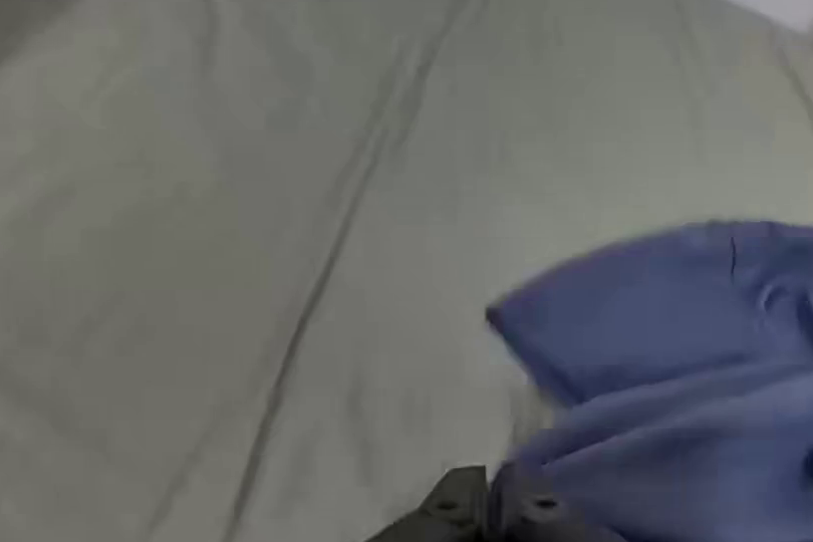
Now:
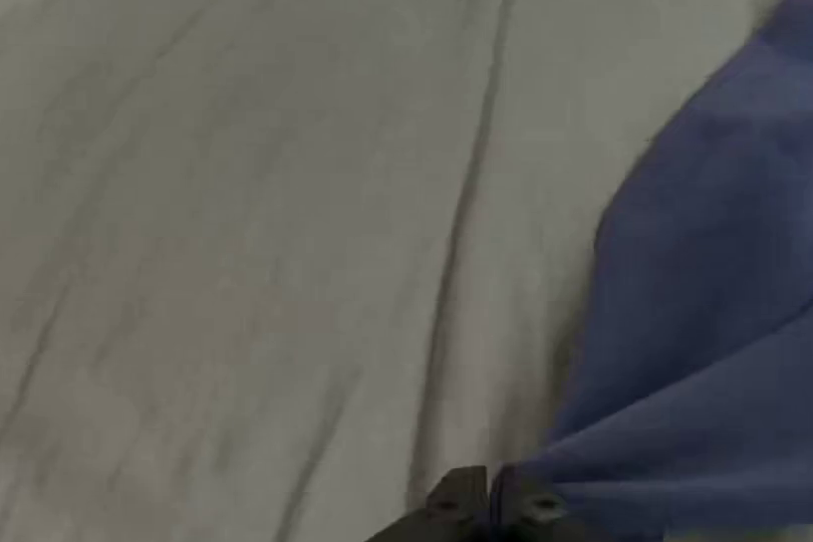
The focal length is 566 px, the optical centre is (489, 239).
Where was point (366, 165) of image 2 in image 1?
[257, 288]
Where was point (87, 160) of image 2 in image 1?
[105, 273]
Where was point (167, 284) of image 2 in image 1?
[144, 341]
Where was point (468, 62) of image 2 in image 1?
[326, 231]
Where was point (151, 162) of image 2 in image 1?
[141, 278]
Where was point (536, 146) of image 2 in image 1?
[359, 281]
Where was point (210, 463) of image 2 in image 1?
[153, 430]
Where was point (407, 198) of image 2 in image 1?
[277, 307]
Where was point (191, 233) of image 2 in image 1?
[159, 316]
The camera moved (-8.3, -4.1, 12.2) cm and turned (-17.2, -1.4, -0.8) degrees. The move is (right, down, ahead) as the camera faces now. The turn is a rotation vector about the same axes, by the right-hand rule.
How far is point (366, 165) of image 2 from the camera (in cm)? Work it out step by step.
In image 1: (257, 288)
Lens distortion: too large to triangulate
Estimated depth ≈ 17.2 cm
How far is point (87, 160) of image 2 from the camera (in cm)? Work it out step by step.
In image 1: (105, 273)
Lens distortion: too large to triangulate
Estimated depth ≈ 14.7 cm
